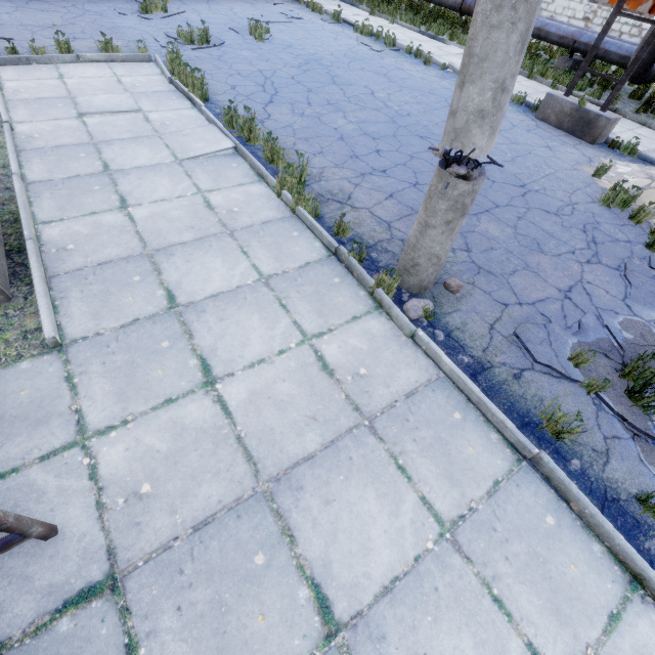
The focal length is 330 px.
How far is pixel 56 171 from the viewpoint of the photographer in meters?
4.64

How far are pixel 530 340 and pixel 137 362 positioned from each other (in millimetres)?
4024

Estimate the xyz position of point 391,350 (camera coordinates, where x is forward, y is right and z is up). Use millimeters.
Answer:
(3414, 667, -240)

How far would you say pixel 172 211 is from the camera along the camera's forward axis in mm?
4406

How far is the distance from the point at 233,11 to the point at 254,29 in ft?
13.0

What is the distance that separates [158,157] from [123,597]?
5622 mm

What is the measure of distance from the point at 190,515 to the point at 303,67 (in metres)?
11.1

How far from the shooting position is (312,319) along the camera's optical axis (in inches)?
139

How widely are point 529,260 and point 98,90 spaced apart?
855 centimetres

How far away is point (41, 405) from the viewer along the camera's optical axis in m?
2.63

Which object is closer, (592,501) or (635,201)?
(592,501)

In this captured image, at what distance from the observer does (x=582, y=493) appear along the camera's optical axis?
2592 millimetres

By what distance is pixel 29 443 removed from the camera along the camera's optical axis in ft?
8.04

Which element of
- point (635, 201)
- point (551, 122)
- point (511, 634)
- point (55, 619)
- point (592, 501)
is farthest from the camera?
point (551, 122)

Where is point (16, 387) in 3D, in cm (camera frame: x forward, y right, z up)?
(270, -256, -49)

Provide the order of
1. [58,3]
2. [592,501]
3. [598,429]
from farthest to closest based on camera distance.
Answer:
[58,3], [598,429], [592,501]

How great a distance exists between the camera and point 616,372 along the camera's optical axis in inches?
142

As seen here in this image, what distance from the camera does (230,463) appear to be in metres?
2.54

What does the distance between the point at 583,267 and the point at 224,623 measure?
5.84 metres

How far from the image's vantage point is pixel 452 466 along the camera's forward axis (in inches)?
108

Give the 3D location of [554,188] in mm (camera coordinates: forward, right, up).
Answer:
(6328, 4380, 2680)

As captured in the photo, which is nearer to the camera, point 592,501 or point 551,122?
point 592,501

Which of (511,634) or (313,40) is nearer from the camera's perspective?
(511,634)
